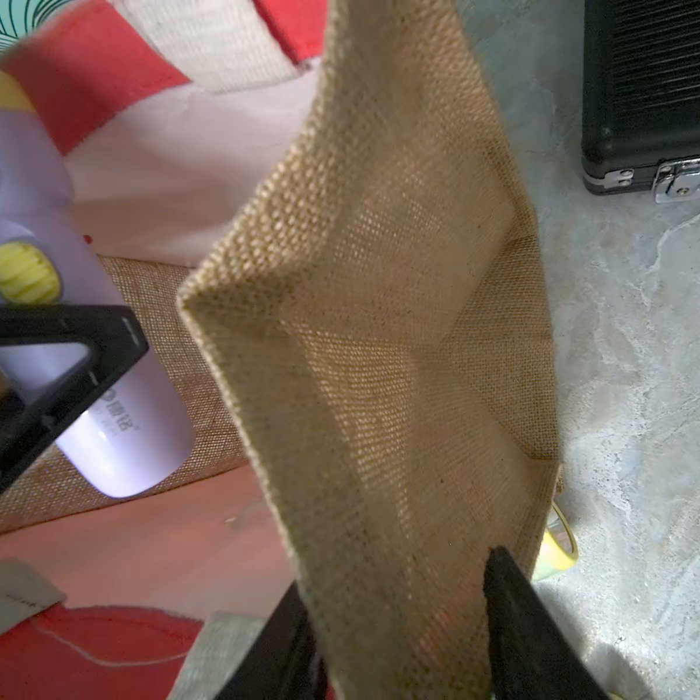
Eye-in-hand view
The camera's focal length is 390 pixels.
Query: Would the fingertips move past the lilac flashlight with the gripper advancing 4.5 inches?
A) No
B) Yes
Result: B) Yes
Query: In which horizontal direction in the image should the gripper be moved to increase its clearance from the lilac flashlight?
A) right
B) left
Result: A) right
